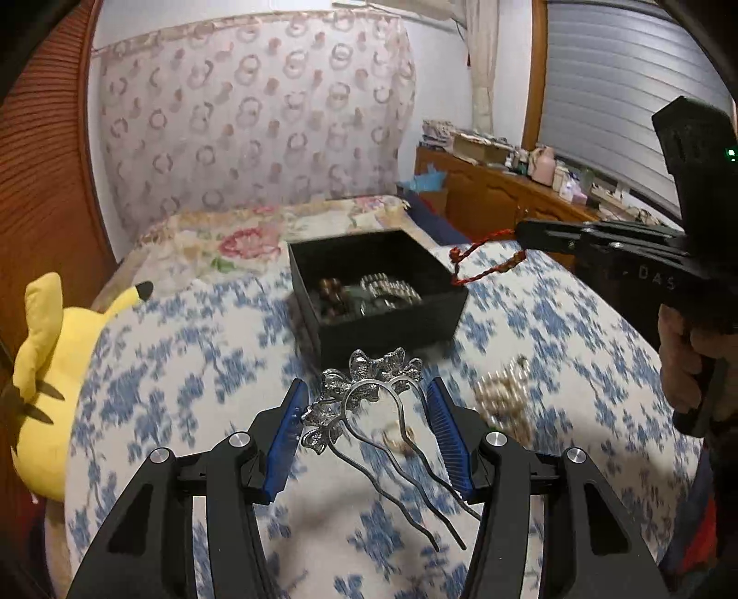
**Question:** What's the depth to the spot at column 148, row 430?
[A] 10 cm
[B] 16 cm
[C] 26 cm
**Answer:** B

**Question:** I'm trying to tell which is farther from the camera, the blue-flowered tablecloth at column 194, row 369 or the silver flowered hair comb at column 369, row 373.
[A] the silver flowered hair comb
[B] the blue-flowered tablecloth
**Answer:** B

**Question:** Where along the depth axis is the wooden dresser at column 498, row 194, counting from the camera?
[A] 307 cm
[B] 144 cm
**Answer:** B

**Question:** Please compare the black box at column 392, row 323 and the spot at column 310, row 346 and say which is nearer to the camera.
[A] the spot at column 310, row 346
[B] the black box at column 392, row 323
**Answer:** B

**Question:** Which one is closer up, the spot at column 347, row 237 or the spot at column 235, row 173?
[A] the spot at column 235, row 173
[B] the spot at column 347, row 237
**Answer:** B

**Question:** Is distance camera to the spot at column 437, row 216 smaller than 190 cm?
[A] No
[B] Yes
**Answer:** B

